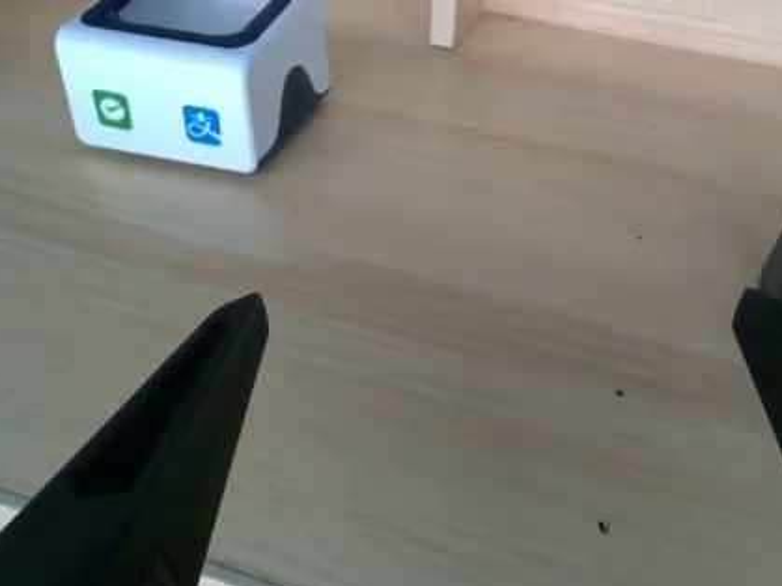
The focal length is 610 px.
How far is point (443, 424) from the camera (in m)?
0.205
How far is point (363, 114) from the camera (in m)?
0.359
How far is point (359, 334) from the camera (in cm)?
23.1
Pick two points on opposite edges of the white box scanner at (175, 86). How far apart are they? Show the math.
True size ≈ 13.3 cm
Opposite edges: (66, 86), (329, 86)
Size in pixels = 329 - 66 = 263 px
